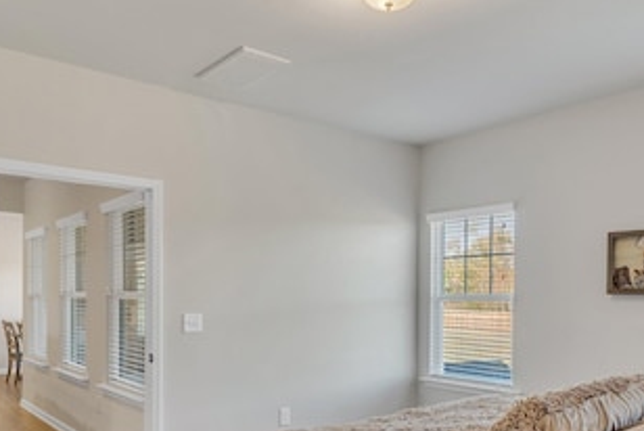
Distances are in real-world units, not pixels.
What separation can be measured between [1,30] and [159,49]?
2.49 ft

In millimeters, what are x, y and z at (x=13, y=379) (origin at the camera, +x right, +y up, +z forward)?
(-4324, -2338, 8539)

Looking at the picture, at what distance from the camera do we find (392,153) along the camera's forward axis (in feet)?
17.2

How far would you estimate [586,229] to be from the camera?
13.4ft

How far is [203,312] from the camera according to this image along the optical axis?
407 cm

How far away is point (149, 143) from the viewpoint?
13.1ft

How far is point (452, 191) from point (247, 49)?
2.27m

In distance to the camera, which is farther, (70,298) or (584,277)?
(70,298)

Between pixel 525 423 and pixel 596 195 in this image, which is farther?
pixel 596 195

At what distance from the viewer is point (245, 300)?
4271 millimetres

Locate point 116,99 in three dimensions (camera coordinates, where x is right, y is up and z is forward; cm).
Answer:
(-123, 66, 388)

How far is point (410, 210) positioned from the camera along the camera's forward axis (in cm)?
531

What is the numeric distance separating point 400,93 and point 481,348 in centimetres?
206

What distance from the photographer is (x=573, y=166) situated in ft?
13.8

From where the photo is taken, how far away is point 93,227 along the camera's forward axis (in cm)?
541

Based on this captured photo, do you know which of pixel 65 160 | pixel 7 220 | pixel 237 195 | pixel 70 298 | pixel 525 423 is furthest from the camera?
pixel 7 220

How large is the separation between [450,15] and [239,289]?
2.22 meters

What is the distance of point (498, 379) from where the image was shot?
14.9 feet

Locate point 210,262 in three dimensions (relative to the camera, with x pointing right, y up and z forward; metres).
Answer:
(-0.74, -0.34, 4.14)

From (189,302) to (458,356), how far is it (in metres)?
2.27

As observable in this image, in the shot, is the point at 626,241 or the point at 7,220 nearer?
the point at 626,241

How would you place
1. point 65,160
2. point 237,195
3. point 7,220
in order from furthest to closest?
1. point 7,220
2. point 237,195
3. point 65,160

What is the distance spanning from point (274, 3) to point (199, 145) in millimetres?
1442
